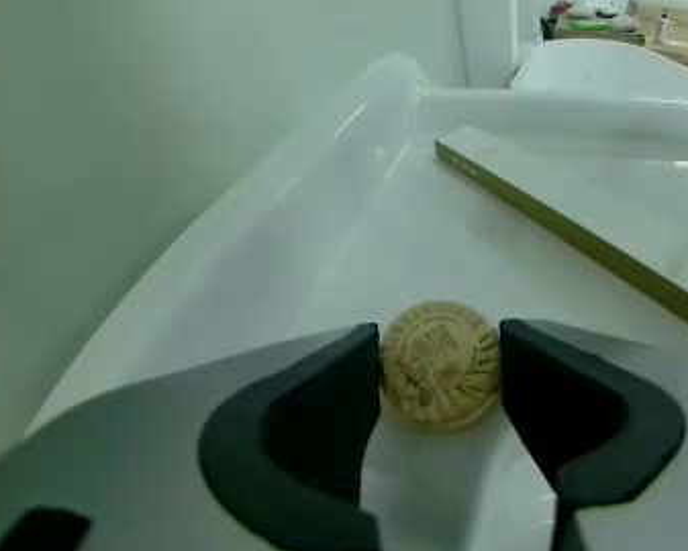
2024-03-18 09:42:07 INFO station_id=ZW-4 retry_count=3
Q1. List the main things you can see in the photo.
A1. Gripper fingers, a round wrapped item, a long box, a white tray-like surface

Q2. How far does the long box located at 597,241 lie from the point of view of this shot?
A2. Around 106 mm.

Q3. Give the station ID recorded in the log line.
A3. ZW-4

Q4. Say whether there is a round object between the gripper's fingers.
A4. Yes, there is.

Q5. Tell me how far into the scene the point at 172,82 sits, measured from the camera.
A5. It's about 211 mm away.

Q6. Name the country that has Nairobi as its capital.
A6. Nairobi is the capital of Kenya.

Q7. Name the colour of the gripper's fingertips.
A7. Black

